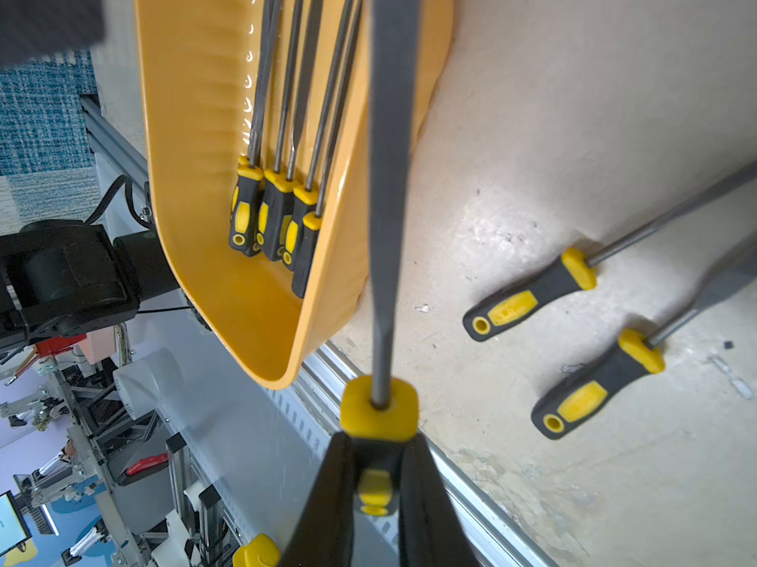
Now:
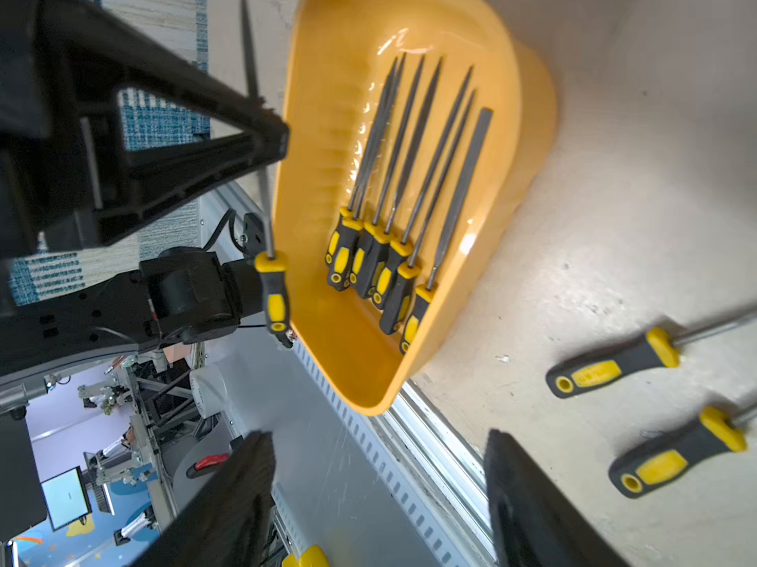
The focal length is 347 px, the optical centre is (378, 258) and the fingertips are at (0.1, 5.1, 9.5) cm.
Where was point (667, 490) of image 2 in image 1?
[589, 425]
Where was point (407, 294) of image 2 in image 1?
[315, 247]
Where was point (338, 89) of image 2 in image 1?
[210, 0]
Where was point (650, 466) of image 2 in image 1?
[571, 402]
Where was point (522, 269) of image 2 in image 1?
[433, 203]
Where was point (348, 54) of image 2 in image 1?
out of view
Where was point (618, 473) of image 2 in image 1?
[540, 414]
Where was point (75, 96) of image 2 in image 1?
out of view
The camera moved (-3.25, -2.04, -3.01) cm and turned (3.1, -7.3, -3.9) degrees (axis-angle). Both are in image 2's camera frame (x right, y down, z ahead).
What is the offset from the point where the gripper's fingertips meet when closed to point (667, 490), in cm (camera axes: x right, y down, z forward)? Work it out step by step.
Match in image 1: (589, 425)
Lens distortion: small
Corrected for the turn = (589, 425) rotated by (-3.1, 7.3, 3.9) degrees = (649, 483)
Shift in x = 649 − 667 = -18 px
Pixels from centre = 649 − 378 = 271 px
Depth = (focal length × move right − pixels from centre × move ahead) / shift = (347 × (-3.25) − 271 × (-3.01)) / (-18) = (-1127.75 − (-815.71)) / (-18) = -312.04 / (-18) = 17.3 cm
Right of the camera ≈ 14.5 cm
Down from the camera ≈ 10.8 cm
From the fingertips = (right, down, depth) − fingertips = (14.5, 10.8, 17.3) − (0.1, 5.1, 9.5) = (14.4, 5.7, 7.8) cm
Between the fingers? no
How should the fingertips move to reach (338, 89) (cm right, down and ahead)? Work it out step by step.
Match in image 1: (210, 0)
Lens distortion: small
Corrected for the turn = (210, 0) rotated by (-3.1, 7.3, 3.9) degrees = (282, 31)
Shift in y = 31 − 89 = -58 px
Pixels from centre = 31 − 258 = -227 px
Depth = (focal length × move down − pixels from centre × move ahead) / shift = (347 × (-2.04) − (-227) × (-3.01)) / (-58) = (-707.88 − 683.27) / (-58) = -1391.15 / (-58) = 24.0 cm
Right of the camera ≈ -2.8 cm
Down from the camera ≈ -10.9 cm
From the fingertips = (right, down, depth) − fingertips = (-2.8, -10.9, 24.0) − (0.1, 5.1, 9.5) = (-2.9, -16.0, 14.5) cm
Between the fingers? no
